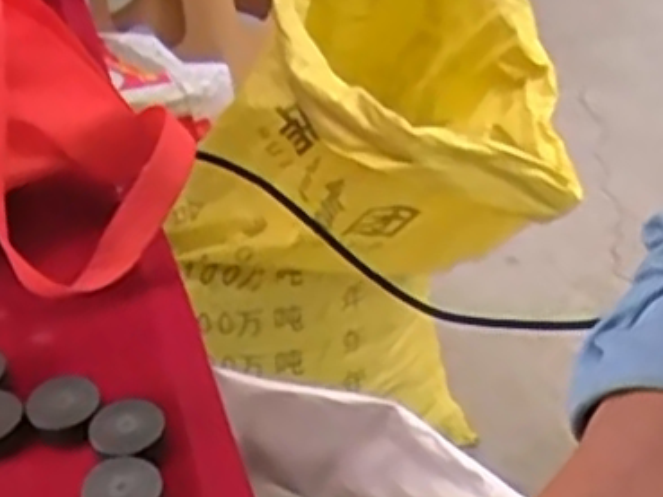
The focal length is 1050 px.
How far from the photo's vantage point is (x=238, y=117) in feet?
3.78

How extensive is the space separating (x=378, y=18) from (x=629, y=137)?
3.095 feet

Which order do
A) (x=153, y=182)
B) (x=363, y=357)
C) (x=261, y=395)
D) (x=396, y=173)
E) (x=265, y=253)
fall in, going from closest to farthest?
(x=153, y=182) < (x=261, y=395) < (x=396, y=173) < (x=265, y=253) < (x=363, y=357)

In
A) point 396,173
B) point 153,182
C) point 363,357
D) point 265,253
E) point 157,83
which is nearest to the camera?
point 153,182

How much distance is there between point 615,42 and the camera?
2.32 metres

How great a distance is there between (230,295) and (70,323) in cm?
69.1

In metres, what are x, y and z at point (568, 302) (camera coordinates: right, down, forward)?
(0.390, 0.089, 1.757)

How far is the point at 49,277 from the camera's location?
549 mm

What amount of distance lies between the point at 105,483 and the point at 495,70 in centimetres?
84.3

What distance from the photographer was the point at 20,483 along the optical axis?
0.44 metres

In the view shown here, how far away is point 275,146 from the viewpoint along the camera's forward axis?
1157mm

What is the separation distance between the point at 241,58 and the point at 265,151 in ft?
3.05

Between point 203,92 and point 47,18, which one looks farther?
point 203,92

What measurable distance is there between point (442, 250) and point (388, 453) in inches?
16.68

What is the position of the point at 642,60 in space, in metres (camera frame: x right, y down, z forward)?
(0.659, -0.402, 2.269)

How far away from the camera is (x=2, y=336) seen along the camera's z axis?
52.3 centimetres

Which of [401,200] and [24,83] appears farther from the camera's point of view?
[401,200]

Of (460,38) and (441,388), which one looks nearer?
(460,38)

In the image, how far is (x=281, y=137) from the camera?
45.29 inches

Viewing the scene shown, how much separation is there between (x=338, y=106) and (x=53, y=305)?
503mm

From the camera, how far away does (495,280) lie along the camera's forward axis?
5.669 ft

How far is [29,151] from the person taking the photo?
561mm

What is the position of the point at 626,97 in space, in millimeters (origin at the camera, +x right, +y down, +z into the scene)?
(603, -310, 2190)
